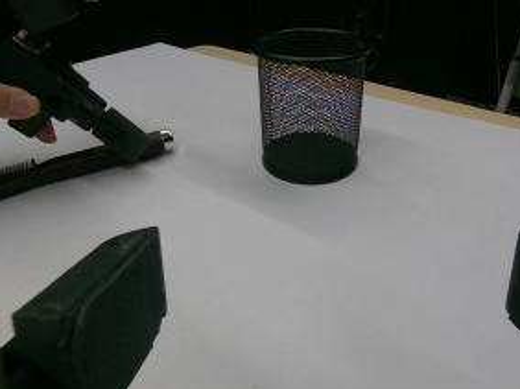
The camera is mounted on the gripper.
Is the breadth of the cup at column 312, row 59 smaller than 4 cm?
no
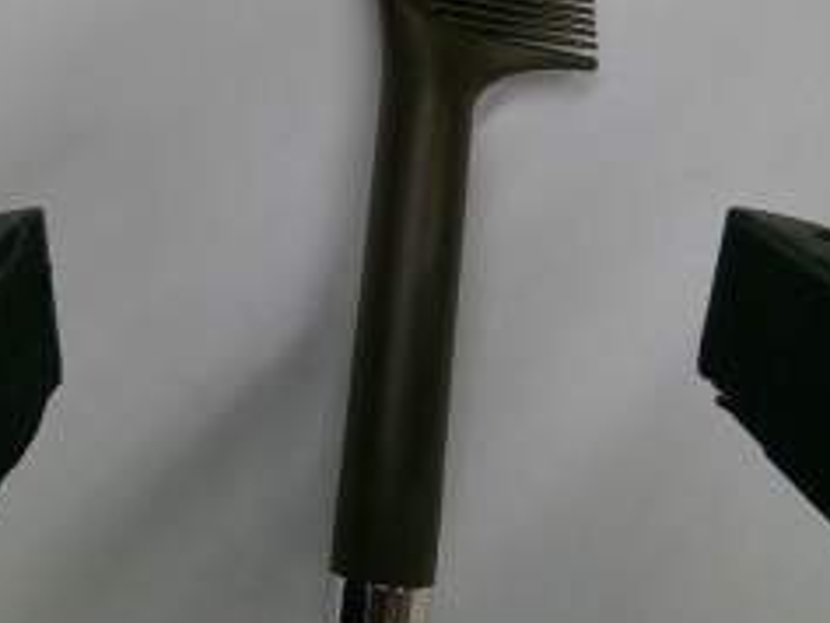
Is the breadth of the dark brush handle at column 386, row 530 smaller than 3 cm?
yes
